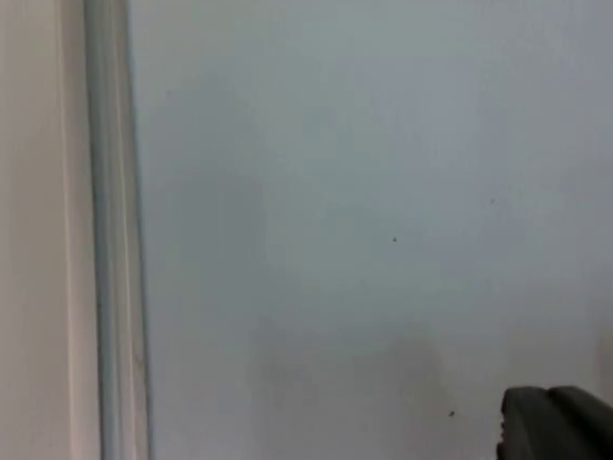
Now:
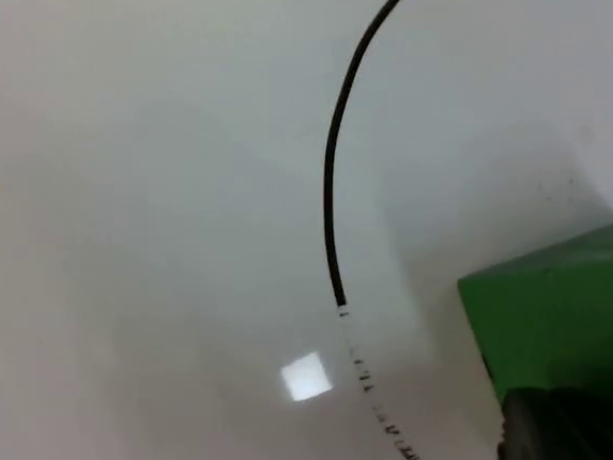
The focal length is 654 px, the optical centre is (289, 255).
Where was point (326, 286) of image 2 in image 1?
out of view
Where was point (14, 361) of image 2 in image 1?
out of view
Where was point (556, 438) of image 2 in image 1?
on the gripper
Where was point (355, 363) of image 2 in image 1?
out of view
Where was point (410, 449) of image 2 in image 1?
out of view
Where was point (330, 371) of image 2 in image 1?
out of view
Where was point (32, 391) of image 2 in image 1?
out of view
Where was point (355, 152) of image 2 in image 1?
out of view
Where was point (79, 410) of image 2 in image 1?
out of view
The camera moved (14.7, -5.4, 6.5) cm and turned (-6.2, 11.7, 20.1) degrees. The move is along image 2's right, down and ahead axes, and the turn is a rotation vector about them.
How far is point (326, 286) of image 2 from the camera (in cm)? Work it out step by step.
In image 1: out of view, so can't triangulate
Depth ≈ 14.5 cm
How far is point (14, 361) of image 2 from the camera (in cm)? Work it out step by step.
In image 1: out of view, so can't triangulate
Depth ≈ 12.9 cm
